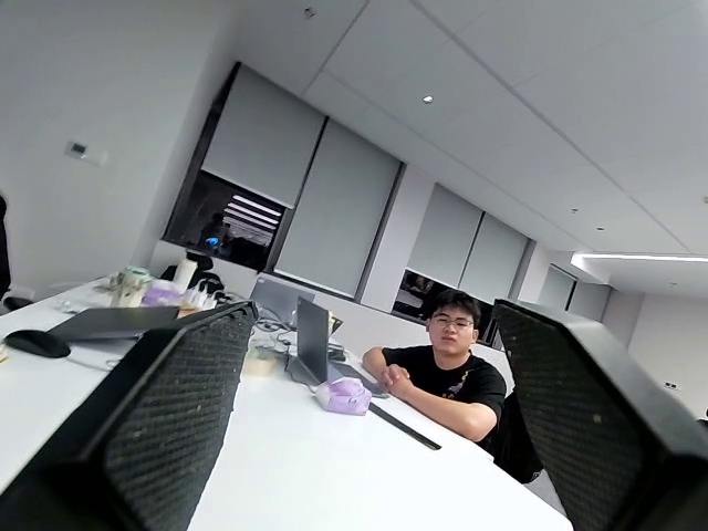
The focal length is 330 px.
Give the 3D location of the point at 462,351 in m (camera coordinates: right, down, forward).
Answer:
(0.344, 0.228, 1.199)

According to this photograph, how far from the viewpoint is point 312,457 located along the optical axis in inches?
23.19

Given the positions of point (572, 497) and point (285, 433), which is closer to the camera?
point (572, 497)

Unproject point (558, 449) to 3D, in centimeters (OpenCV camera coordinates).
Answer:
(3.9, 3.3, 6.9)

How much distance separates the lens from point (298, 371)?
1.073 meters

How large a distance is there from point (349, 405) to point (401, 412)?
0.806ft

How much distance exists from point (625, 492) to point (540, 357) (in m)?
0.029

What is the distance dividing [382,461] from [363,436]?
9.8 centimetres

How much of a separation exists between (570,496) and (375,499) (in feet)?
1.796

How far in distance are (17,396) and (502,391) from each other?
117.3 centimetres

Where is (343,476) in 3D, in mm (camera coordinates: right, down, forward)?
(-39, 317, 565)

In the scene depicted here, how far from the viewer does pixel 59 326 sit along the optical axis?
0.743 metres

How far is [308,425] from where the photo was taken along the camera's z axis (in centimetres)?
71.7

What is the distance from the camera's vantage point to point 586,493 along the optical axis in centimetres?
6.0

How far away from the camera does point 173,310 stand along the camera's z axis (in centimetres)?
98.2

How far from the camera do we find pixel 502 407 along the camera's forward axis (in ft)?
3.578

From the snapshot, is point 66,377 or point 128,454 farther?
point 66,377

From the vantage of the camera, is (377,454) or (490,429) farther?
(490,429)

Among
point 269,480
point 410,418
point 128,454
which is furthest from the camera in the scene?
point 410,418

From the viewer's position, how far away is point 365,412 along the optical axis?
34.66 inches

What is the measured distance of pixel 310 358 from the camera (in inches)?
44.09

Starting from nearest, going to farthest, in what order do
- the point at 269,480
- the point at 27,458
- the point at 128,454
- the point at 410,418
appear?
the point at 128,454, the point at 27,458, the point at 269,480, the point at 410,418

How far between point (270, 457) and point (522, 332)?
1.860ft
